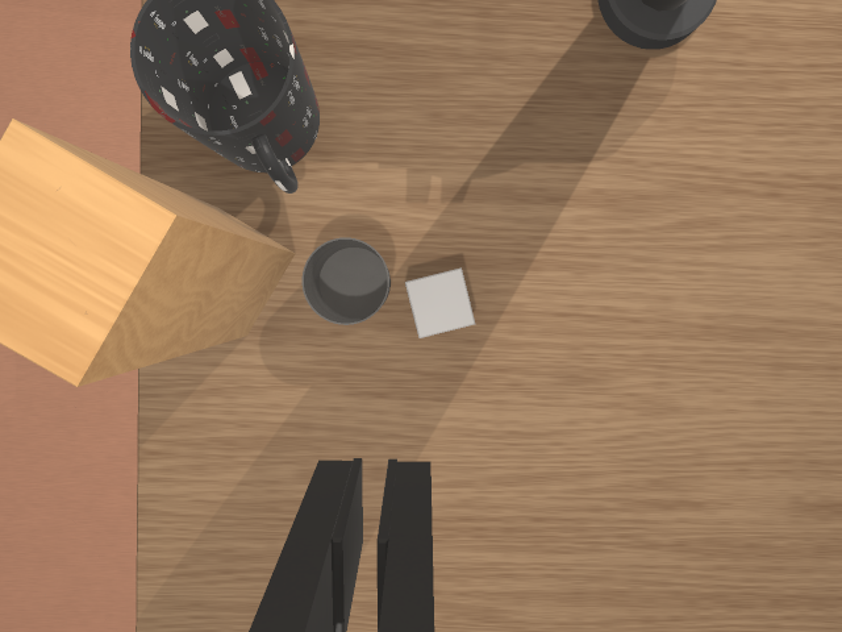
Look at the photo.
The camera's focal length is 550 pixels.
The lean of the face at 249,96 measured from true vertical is 90 degrees.
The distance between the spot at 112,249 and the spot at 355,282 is 24.0 centimetres.
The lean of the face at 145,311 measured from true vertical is 0 degrees.
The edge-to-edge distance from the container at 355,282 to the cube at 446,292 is 1.1 centimetres.
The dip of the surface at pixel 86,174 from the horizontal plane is 1 degree.
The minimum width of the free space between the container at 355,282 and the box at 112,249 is 2.3 centimetres.
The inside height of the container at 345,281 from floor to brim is 6.4 centimetres.
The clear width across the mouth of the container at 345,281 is 5.7 centimetres.
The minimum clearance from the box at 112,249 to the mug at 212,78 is 3.4 centimetres.
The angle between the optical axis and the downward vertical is 3 degrees.
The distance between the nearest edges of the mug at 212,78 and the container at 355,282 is 4.3 centimetres.
